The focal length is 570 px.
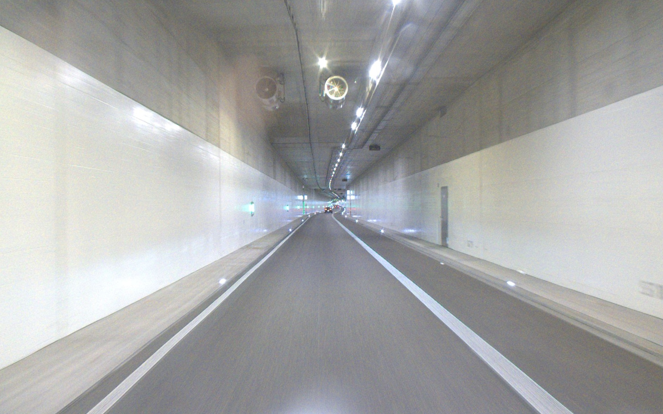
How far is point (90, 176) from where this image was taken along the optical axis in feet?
23.6

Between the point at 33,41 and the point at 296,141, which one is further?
the point at 296,141

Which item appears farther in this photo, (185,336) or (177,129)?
(177,129)

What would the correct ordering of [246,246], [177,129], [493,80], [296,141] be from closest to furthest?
[177,129]
[493,80]
[246,246]
[296,141]

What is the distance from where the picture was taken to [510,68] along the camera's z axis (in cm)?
1389

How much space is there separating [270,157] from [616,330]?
2635 cm

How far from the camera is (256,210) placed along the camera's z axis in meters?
25.3

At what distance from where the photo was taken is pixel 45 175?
601 cm

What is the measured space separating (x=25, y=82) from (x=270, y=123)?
23.8 m

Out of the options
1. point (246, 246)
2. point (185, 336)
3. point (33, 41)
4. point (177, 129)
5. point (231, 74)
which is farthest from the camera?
point (246, 246)

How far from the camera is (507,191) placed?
46.5 ft

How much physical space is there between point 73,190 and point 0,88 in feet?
5.54

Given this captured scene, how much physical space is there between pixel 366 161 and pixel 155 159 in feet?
120

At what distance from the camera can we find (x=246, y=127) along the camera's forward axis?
2212 centimetres

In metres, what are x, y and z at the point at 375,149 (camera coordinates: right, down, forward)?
(2.59, -3.29, 34.02)

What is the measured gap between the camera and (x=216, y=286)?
437 inches

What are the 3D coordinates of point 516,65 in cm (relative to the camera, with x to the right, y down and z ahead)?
(439, -321, 1354)

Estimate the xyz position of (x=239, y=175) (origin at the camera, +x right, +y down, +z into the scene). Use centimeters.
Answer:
(-323, -106, 2000)

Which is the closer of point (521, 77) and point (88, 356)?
point (88, 356)

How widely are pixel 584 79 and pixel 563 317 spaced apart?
14.0ft

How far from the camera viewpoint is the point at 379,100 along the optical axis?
18.7 metres

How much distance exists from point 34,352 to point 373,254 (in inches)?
554

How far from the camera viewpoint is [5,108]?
5.26 m
